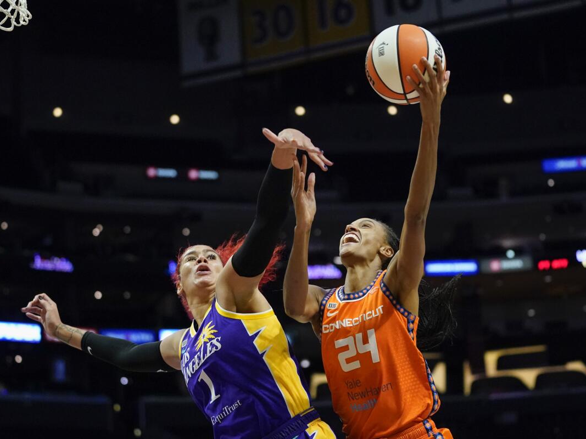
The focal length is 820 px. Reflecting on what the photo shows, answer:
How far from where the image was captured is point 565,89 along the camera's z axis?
26900mm

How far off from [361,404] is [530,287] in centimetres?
2443

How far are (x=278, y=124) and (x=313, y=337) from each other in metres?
7.14

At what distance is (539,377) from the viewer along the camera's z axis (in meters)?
21.1

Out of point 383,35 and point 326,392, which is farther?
point 326,392

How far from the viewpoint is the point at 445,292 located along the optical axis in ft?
15.7

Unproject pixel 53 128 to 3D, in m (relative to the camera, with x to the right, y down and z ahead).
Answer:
(-7.19, -2.73, 24.63)

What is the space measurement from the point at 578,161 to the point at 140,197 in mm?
13782

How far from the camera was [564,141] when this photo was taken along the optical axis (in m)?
26.7

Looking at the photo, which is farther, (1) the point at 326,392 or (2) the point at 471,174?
(2) the point at 471,174

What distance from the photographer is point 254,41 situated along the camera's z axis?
13396 mm

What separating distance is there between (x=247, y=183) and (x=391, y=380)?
22149 mm

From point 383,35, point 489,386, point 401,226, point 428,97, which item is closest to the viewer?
point 428,97

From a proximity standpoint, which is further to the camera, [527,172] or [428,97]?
[527,172]

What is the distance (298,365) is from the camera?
4.13 m

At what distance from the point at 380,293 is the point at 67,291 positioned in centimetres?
2086

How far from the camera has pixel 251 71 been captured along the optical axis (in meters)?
13.2

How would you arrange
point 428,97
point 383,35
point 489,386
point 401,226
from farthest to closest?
point 401,226 > point 489,386 > point 383,35 > point 428,97

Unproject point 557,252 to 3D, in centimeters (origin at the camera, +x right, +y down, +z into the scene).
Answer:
(813, 102, 2506)

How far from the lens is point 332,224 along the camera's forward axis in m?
26.1

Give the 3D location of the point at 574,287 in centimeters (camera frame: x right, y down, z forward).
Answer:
(946, 230, 2746)

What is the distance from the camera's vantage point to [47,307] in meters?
5.16

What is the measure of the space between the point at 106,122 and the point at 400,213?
31.0 ft
